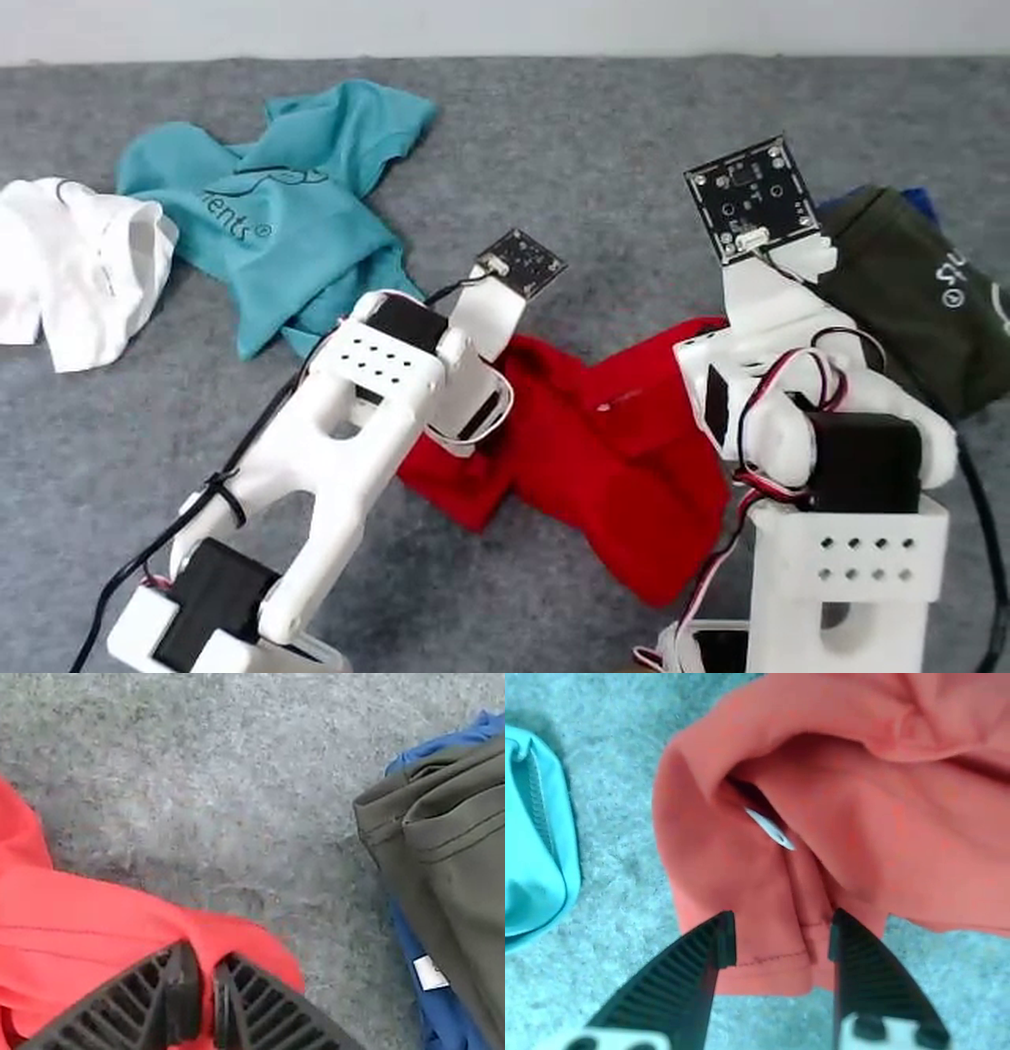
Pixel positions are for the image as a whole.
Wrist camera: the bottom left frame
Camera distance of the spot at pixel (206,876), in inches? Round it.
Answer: 12 in.
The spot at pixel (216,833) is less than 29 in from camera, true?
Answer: Yes.
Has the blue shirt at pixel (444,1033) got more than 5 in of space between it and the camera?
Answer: Yes.
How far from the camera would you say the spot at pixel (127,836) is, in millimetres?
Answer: 298 mm.
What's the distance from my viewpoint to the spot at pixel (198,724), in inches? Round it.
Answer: 13 in.
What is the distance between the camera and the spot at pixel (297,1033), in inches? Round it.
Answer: 4 in.
